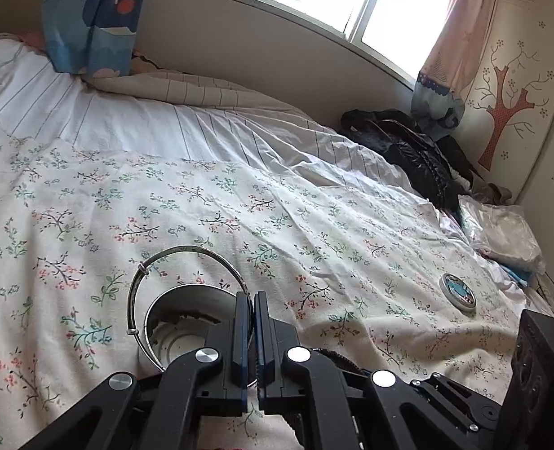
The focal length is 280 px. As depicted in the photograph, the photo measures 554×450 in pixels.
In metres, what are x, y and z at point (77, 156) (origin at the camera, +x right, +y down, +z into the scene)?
(-0.345, -0.125, 0.383)

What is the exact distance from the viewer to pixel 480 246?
2.475 feet

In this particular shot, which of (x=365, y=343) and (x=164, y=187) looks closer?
(x=365, y=343)

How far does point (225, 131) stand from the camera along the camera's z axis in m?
0.672

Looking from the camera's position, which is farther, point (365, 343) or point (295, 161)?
point (295, 161)

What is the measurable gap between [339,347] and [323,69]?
1.117 meters

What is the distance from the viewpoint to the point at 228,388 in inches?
2.71

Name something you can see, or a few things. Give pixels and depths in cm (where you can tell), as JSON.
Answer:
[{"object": "thin silver bangle", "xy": [176, 259]}, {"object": "tin", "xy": [185, 324], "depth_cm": 23.5}]

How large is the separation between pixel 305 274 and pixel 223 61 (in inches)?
35.16

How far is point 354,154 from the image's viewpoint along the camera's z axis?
2.793 ft

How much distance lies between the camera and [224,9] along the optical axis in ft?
2.523

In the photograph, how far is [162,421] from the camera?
4.9 cm

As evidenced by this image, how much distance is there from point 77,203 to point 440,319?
1.814 ft

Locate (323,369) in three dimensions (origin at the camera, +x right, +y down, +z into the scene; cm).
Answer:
(1.5, 4.3, 7.4)

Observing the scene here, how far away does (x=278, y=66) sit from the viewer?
96.9 centimetres

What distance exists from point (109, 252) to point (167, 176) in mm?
214

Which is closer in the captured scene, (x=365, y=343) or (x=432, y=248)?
(x=365, y=343)

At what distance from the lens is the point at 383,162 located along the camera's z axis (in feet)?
2.910
